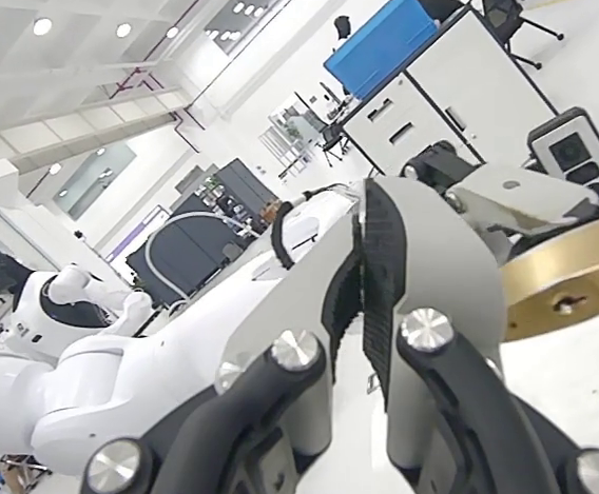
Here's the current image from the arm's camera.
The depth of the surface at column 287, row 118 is 589.4 centimetres.
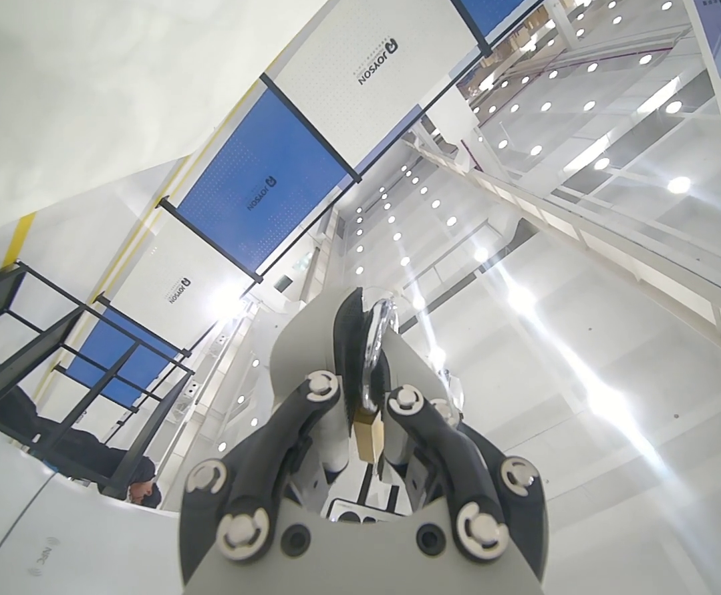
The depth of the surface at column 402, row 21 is 255.5 centimetres.
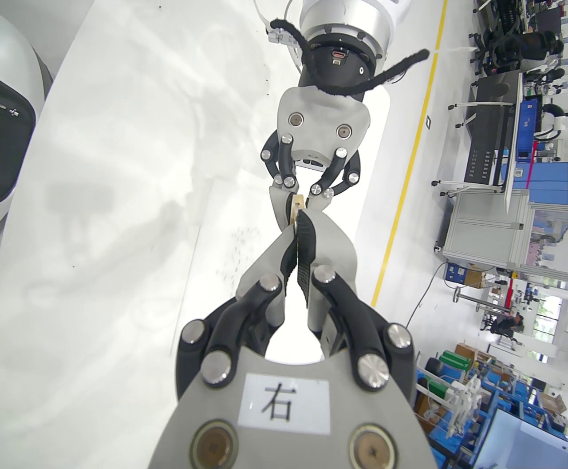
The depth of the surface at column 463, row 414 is 196.0 centimetres.
